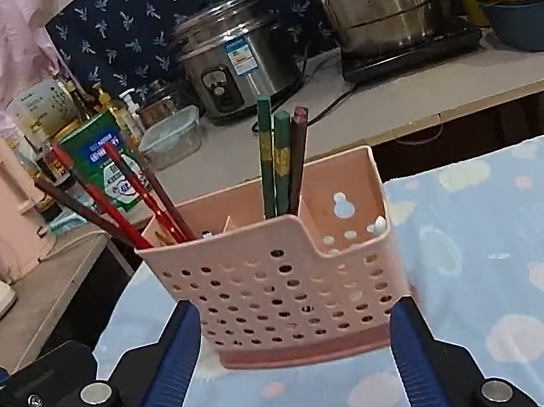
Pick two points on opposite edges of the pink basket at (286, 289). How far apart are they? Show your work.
Real span ≈ 15.5 cm
Edge pixels: (249, 183), (306, 363)
Apparent span = √((306 − 249)² + (363 − 183)²) = 189 px
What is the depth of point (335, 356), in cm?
32.9
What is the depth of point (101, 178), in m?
0.737
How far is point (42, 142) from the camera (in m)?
0.945
